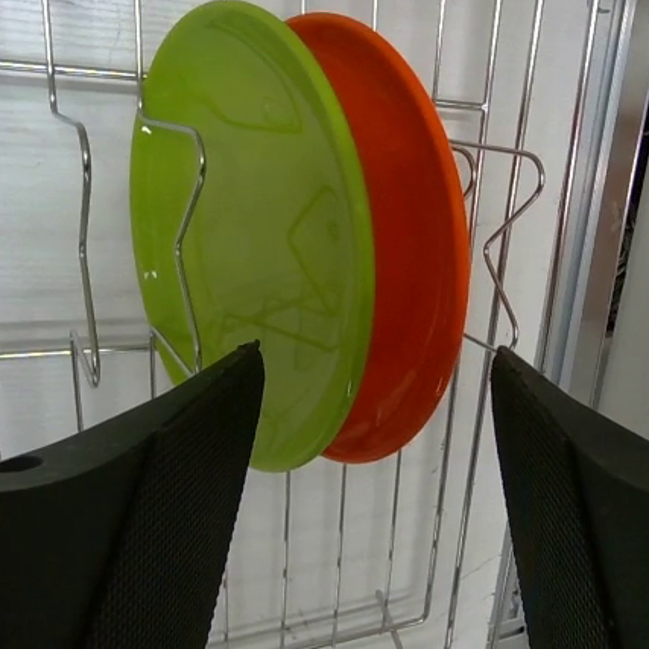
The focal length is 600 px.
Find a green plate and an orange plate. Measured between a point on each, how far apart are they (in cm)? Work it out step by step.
Green plate: at (280, 234), depth ~ 17.3 cm
Orange plate: at (394, 123), depth ~ 15.8 cm
Difference across the image ~ 4.3 cm
Depth difference = 17.3 - 15.8 = 1.5 cm
Total distance = sqrt(difference across the image**2 + depth difference**2) = sqrt(4.3**2 + 1.5**2) = 4.6 cm
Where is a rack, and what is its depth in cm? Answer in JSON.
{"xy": [87, 351], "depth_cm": 26.6}
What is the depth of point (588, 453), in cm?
8.2
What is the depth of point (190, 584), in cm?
9.8
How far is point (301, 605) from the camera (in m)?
0.357
